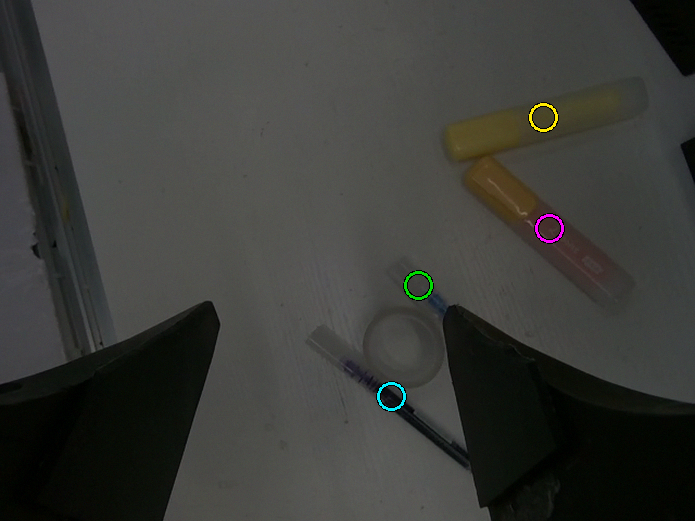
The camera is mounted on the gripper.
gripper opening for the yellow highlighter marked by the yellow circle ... 2.3 centimetres.
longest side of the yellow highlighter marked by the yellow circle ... 12.0 centimetres.
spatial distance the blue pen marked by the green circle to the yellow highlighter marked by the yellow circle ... 12.6 centimetres.
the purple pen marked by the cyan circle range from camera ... 27.6 centimetres.
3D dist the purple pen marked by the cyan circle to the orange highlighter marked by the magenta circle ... 14.3 centimetres.
